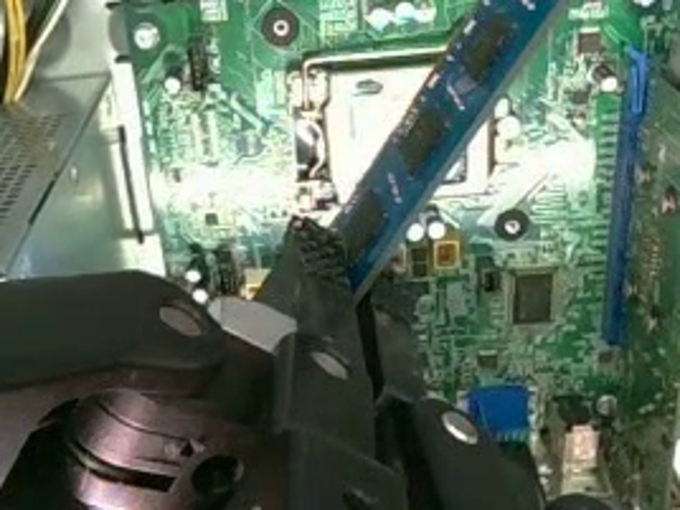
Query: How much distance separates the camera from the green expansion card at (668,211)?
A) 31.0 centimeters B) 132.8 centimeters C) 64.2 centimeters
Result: A)
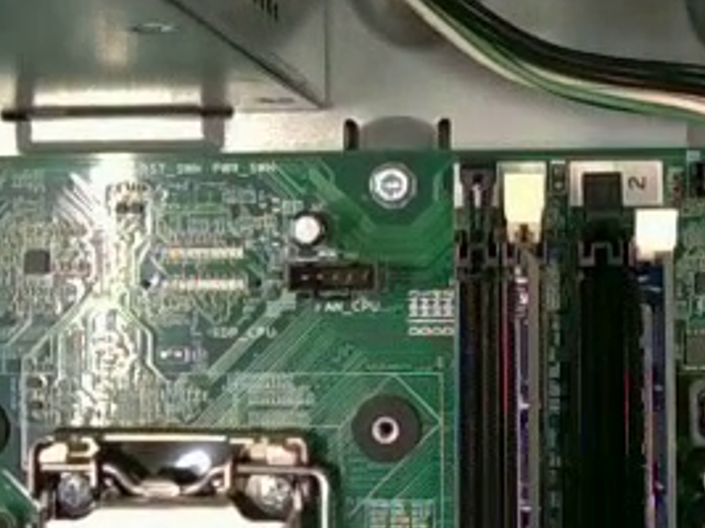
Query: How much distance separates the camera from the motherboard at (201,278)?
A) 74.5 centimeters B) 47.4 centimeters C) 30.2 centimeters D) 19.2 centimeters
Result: D)
